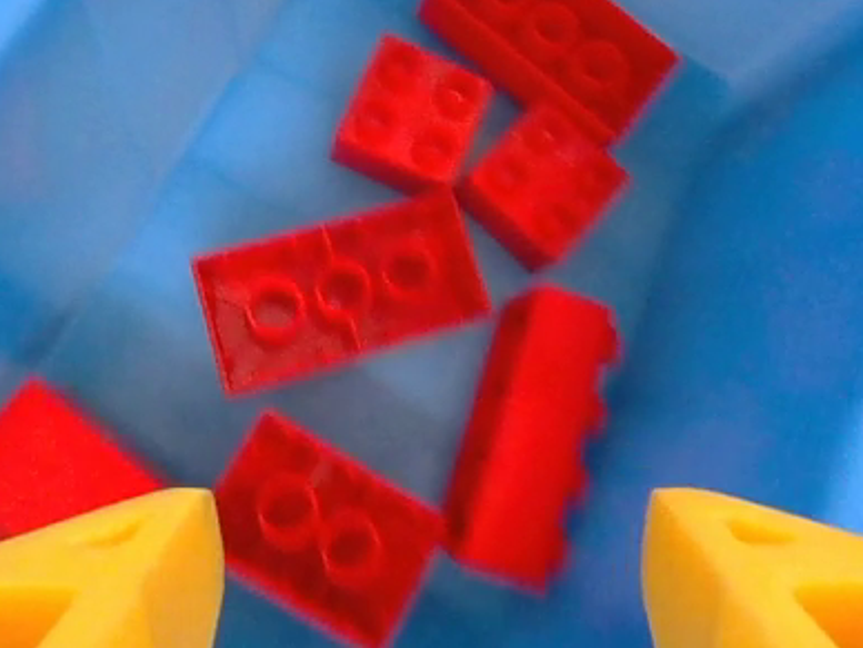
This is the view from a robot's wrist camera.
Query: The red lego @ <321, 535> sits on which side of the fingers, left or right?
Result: left
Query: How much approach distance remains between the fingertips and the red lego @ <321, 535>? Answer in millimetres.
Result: 67
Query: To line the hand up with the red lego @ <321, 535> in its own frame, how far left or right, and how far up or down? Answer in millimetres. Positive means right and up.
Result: -23, -71
